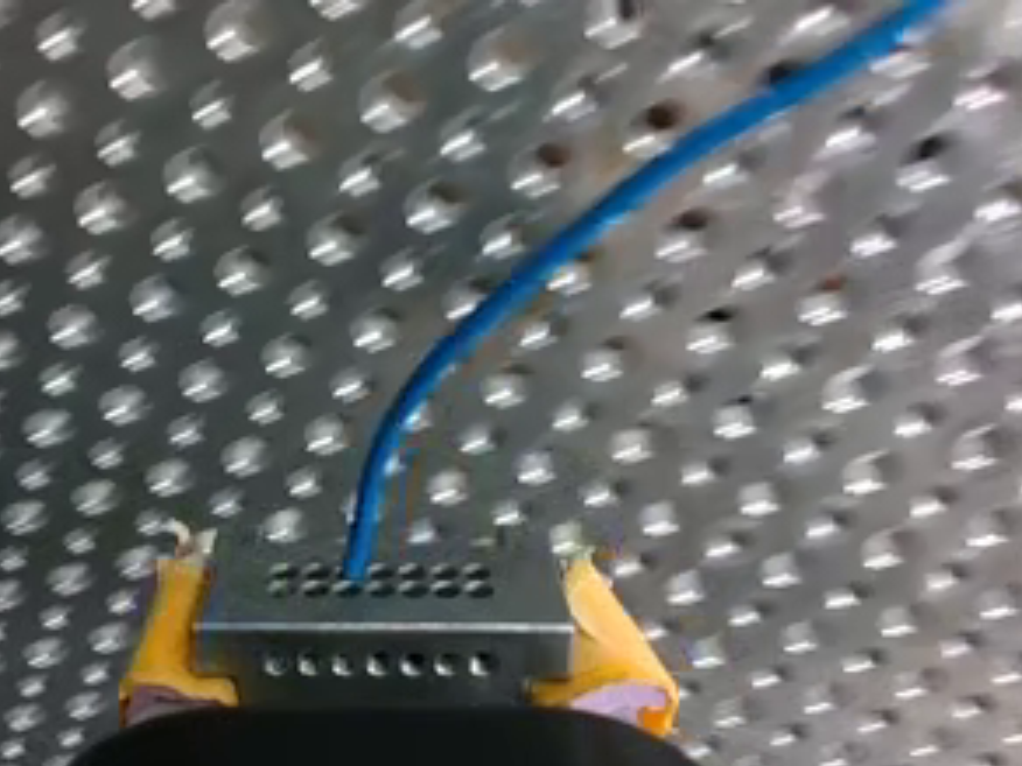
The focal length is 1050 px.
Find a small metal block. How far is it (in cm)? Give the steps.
Position in the image: (435, 634)
Edges: (197, 620), (572, 632)
Apparent size = sqrt((572 - 197)^2 + (632 - 620)^2) = 375 px
True size: about 4.0 cm
Depth = focal length * true size / apparent size = 1050 * 4.0 / 375 = 11.2 cm
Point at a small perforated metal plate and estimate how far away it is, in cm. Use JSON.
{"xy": [61, 250], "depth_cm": 20.8}
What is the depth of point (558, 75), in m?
0.177
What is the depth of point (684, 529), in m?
0.223
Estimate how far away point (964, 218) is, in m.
0.180
